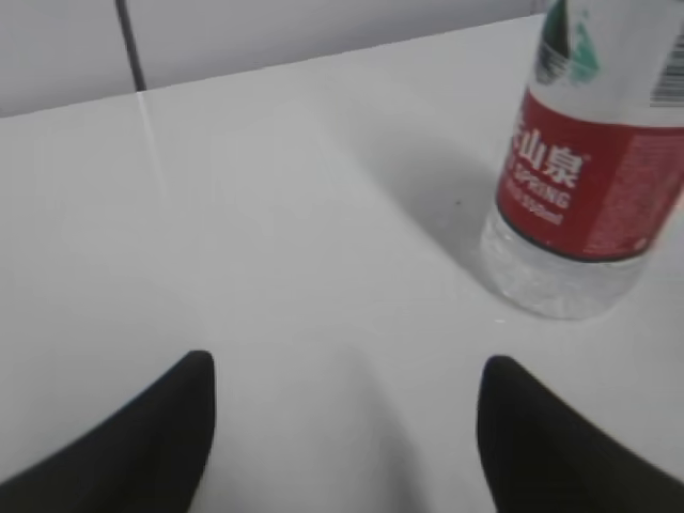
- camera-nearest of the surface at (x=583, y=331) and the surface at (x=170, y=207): the surface at (x=583, y=331)
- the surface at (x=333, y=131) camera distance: 30 cm
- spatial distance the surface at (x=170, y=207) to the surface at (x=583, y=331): 18 cm
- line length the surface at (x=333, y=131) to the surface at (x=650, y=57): 20 cm
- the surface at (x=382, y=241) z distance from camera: 22 cm
